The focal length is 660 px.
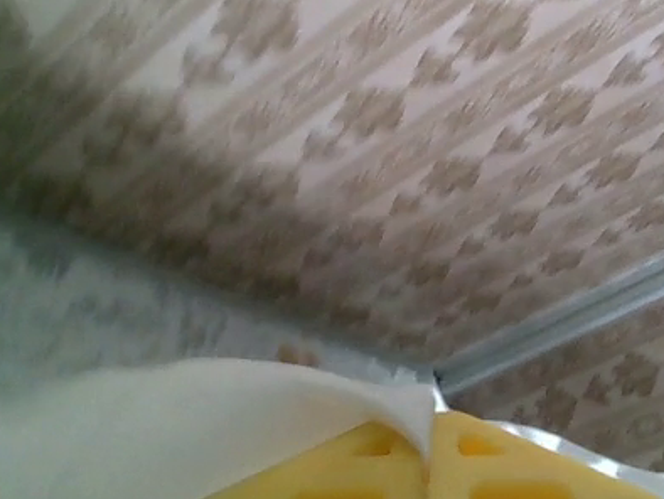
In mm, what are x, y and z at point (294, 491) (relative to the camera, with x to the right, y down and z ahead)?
(-4, 26, 74)

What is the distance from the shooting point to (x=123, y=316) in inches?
26.33

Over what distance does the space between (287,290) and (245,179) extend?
22.6 centimetres

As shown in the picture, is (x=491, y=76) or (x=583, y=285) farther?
(x=583, y=285)

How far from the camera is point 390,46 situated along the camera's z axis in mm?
539

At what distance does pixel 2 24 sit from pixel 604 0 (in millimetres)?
467

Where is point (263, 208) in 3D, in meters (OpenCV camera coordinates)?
(-0.070, -0.044, 0.702)

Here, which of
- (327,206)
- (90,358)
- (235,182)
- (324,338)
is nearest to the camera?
(90,358)

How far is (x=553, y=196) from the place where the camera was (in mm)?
752

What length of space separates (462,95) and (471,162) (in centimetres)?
10.2

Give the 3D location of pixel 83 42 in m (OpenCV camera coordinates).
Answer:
(-0.185, -0.156, 0.506)

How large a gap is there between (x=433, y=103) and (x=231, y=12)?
0.672 ft

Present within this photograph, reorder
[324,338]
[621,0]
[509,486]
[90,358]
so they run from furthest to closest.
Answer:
[324,338], [90,358], [621,0], [509,486]

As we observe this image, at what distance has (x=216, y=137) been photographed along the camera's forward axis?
60.7 cm

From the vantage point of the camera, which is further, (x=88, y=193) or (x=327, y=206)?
(x=327, y=206)

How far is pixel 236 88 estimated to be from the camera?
0.560 m

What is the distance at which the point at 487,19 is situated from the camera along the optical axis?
20.66 inches

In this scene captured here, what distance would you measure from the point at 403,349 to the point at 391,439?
97.8 cm

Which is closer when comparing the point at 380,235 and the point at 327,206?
the point at 327,206

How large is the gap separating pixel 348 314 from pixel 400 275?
109mm

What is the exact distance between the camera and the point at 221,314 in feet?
2.539

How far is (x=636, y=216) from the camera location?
813 millimetres

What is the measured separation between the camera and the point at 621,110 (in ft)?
2.090
